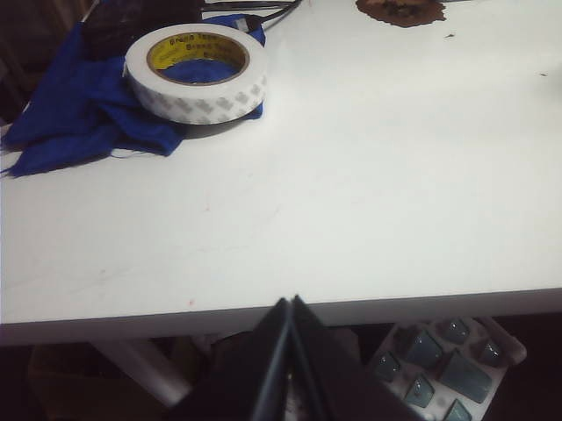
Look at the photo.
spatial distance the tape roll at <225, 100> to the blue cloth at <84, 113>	0.133 m
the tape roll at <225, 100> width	0.109 m
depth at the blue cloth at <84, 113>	0.349 m
